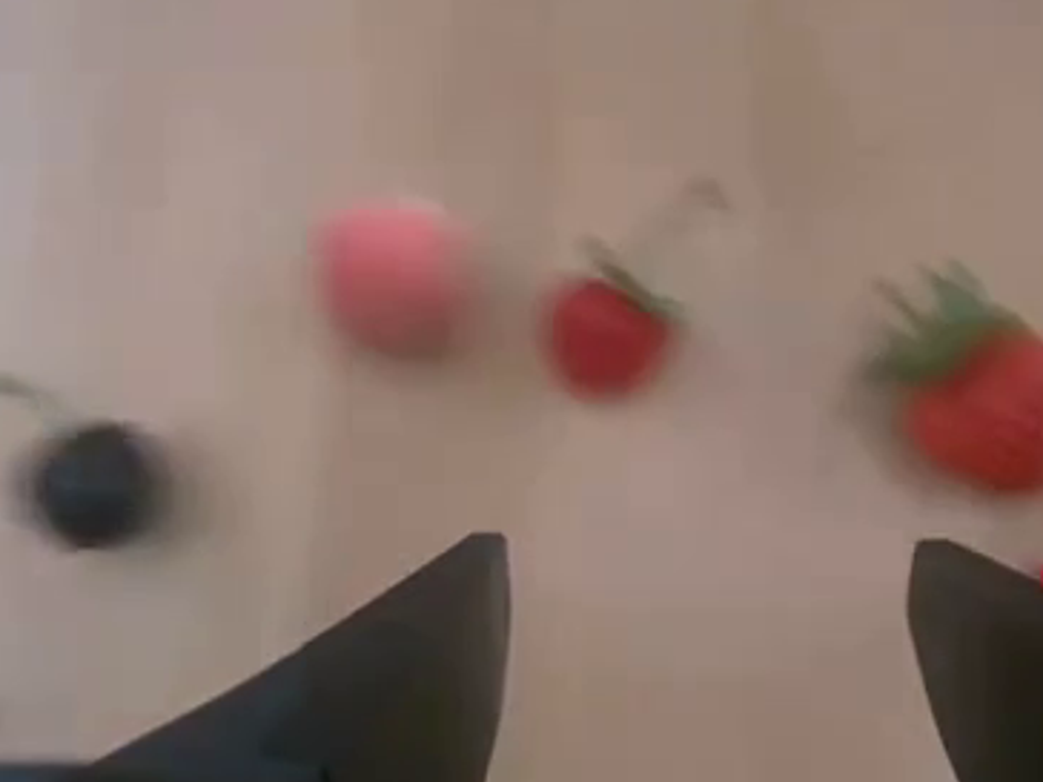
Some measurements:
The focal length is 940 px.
gripper opening for the red cherry at (x=606, y=333) = 1.0 in
the red strawberry at (x=981, y=373) distance to camera = 7.0 in
Distance (the red strawberry at (x=981, y=373), the red cherry at (x=606, y=333)) = 2.9 in
